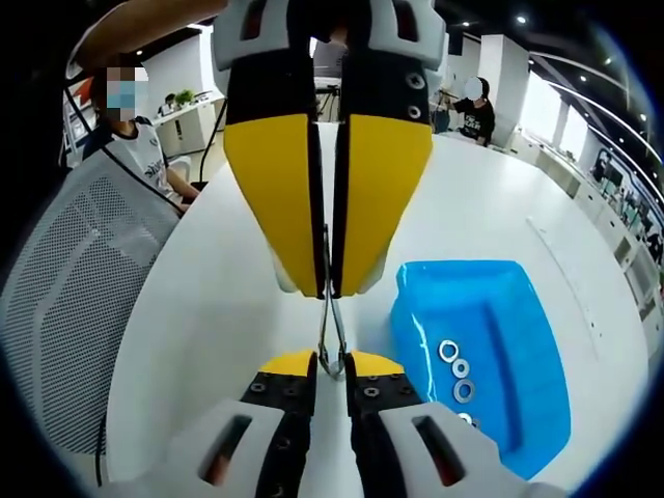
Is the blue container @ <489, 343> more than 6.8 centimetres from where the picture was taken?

yes

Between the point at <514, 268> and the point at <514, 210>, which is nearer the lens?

the point at <514, 268>

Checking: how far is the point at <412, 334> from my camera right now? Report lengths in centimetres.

approximately 11 centimetres

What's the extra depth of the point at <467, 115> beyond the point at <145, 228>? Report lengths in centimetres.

approximately 126 centimetres

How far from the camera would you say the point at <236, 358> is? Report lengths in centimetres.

approximately 14 centimetres

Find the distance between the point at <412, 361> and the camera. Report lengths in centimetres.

approximately 11 centimetres

